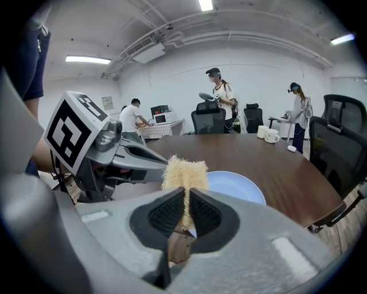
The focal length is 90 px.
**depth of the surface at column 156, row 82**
I'd estimate 262.6 cm.

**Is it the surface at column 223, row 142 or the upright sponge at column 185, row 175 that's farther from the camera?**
The farther one is the surface at column 223, row 142.

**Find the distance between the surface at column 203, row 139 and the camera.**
Depth: 76.1 cm.

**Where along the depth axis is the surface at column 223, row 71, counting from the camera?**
Roughly 201.1 cm.

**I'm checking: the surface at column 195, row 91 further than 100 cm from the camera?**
Yep.

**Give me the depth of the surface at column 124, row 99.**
322.8 cm.

